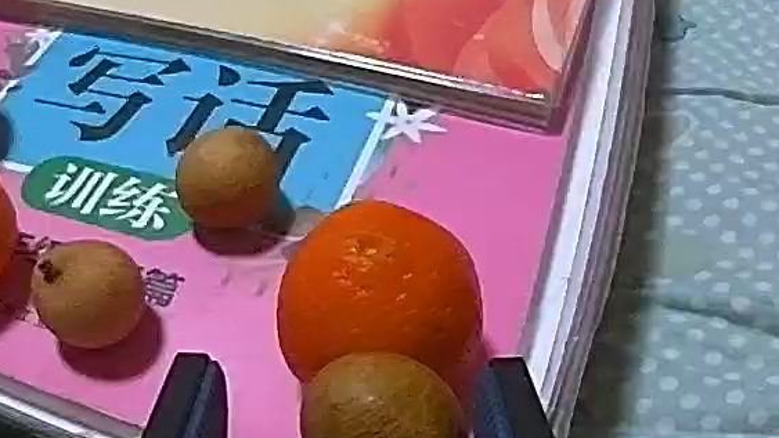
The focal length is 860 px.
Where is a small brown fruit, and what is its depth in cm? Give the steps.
Position in the image: (231, 170)
Edges: (176, 177), (278, 177)
Apparent size = 278 - 176 = 102 px
True size ≈ 2.3 cm
Depth = focal length × true size / apparent size = 860 × 2.3 / 102 = 19.4 cm
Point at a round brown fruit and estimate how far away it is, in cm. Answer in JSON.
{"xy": [385, 426], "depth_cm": 11.9}
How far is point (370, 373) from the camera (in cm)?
12.4
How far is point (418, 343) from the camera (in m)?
0.139
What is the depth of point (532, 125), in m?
0.219
